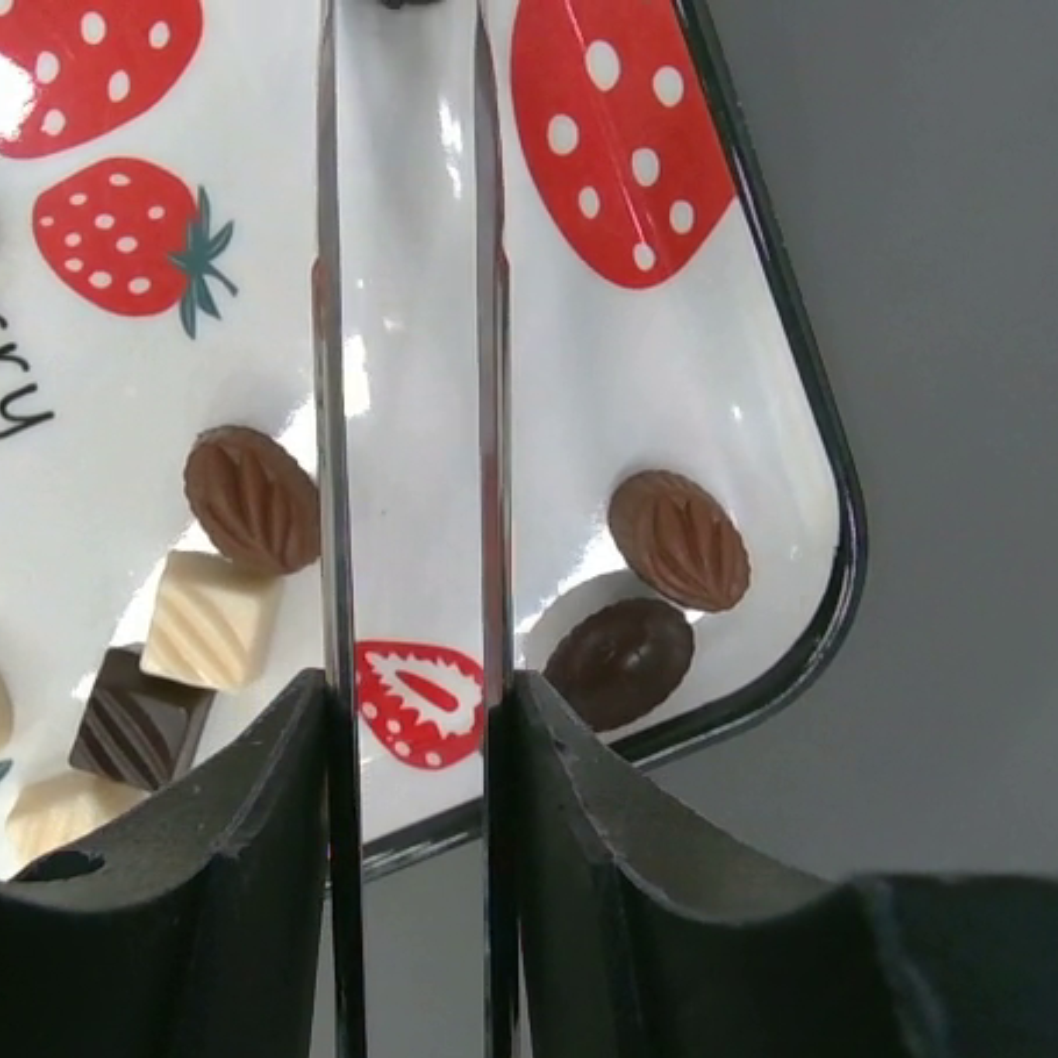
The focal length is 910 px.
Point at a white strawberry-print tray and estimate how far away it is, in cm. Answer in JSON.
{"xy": [129, 138], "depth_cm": 18.8}
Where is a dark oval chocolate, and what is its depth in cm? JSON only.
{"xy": [619, 663], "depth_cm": 20.0}
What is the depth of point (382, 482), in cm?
20.5
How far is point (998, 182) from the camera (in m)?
0.198
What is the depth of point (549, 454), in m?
0.204
